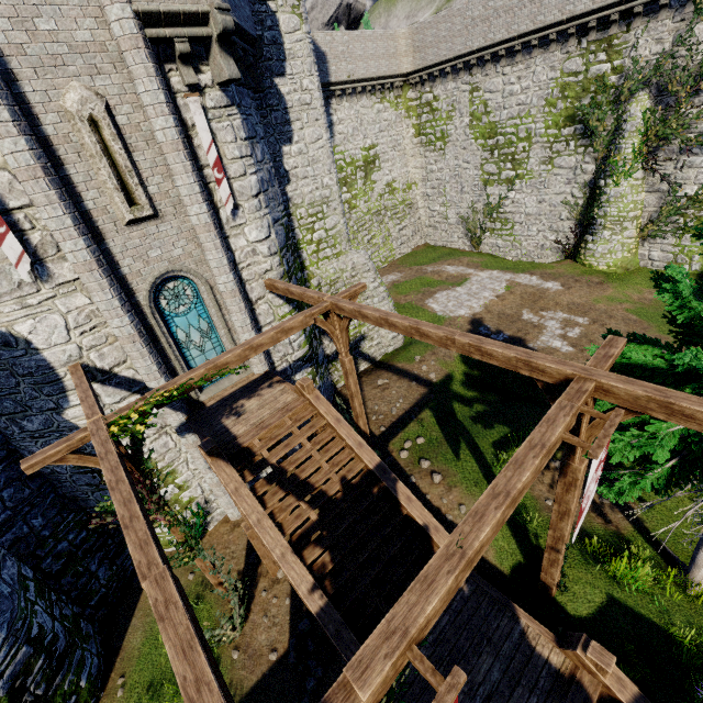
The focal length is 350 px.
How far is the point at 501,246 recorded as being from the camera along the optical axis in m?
28.6

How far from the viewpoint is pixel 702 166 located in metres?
18.5

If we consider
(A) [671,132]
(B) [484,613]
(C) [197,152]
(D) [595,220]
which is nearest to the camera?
(B) [484,613]

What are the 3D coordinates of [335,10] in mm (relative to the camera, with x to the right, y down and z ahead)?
(-2489, -53307, 54938)

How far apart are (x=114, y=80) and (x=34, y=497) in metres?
11.5

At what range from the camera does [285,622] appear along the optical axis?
10133 millimetres

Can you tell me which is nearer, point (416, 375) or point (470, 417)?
point (470, 417)

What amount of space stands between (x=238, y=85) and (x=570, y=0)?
20505 mm

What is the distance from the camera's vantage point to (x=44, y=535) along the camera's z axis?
10461mm

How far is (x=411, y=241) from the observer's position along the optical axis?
105 feet

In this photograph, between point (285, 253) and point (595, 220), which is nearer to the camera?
point (285, 253)

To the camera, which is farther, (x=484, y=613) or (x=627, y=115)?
(x=627, y=115)

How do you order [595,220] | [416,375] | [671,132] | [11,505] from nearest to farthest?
[11,505] → [416,375] → [671,132] → [595,220]

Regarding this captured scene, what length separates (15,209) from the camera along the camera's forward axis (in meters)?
7.44

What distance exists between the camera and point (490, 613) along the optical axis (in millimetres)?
7418

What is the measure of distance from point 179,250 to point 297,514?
25.0 feet

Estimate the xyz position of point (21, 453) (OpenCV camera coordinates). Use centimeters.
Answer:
(-979, 301, 1043)

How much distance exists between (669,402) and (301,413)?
7.85m

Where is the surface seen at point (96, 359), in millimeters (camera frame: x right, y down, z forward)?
(-6664, 215, 9172)

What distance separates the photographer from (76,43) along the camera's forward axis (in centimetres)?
731

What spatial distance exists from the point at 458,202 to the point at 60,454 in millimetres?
30761

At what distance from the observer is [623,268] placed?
22.4 meters

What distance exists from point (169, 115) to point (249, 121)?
10.5 feet
